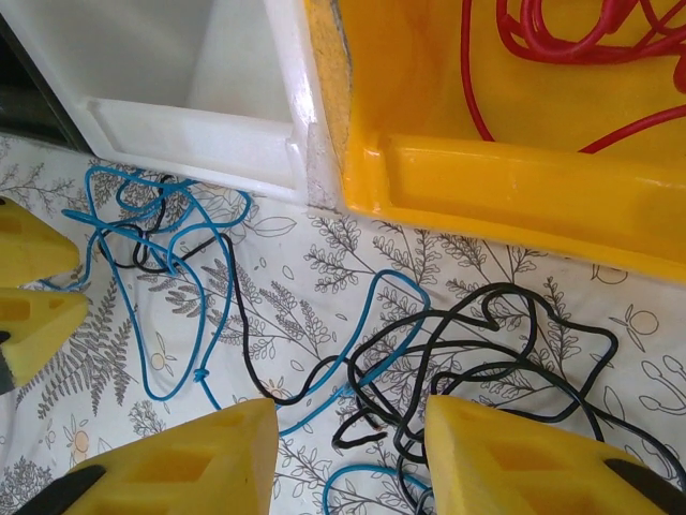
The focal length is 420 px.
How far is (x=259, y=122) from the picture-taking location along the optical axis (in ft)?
0.41

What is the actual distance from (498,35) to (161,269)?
17.1cm

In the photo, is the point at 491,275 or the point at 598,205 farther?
the point at 491,275

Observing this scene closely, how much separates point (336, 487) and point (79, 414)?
14.7 cm

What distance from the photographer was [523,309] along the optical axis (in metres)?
0.13

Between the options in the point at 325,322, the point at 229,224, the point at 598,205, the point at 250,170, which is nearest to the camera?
the point at 598,205

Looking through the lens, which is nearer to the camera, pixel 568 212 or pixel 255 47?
pixel 568 212

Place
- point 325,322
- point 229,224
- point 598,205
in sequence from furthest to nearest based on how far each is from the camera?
1. point 229,224
2. point 325,322
3. point 598,205

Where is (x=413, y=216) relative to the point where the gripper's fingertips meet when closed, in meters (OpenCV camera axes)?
(0.017, -0.047, 0.021)

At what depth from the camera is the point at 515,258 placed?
135 millimetres

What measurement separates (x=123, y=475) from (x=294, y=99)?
8.6 cm

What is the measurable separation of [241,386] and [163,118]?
0.11 meters

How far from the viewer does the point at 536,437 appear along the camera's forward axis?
0.230ft

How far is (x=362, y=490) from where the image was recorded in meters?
0.15

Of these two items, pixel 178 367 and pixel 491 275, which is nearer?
pixel 491 275

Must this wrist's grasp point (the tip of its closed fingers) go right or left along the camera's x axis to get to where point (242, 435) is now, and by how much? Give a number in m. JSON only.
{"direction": "left", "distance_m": 0.019}

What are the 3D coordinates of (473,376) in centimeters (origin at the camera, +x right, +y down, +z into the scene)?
(4.2, 3.9, 13.7)

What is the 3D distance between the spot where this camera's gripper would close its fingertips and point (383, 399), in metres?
0.06

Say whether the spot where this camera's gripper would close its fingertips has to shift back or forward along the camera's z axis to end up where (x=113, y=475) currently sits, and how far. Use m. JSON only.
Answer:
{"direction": "back", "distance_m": 0.032}

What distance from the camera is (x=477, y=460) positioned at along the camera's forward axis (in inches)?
2.49

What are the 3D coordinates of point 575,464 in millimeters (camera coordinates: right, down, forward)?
(34, 31, 62)

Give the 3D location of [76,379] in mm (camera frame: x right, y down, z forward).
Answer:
(-142, 64, 217)

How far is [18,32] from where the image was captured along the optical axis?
13.8cm

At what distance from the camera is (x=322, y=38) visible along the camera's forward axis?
0.09 m

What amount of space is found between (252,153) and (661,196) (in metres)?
0.11

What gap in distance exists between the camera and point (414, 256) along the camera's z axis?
0.15 metres

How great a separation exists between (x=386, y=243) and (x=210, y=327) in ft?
0.29
